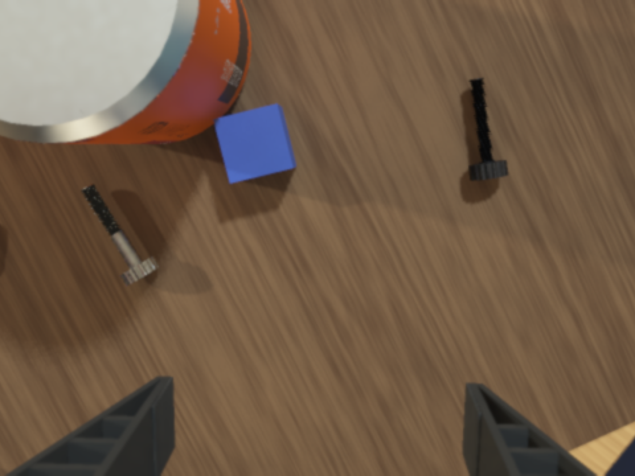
Relative to the camera, the bolt @ 119,238 sits at a depth of 0.27 metres.
Given the block @ 254,143 and the can @ 82,66, the farther one from the lens is the block.
The image puts pixel 156,321 at a depth of 0.29 metres.
From the viewpoint of this photo, pixel 611,214 is 0.28 metres away.
Pixel 259,324 has a depth from the camera of 0.29 metres.
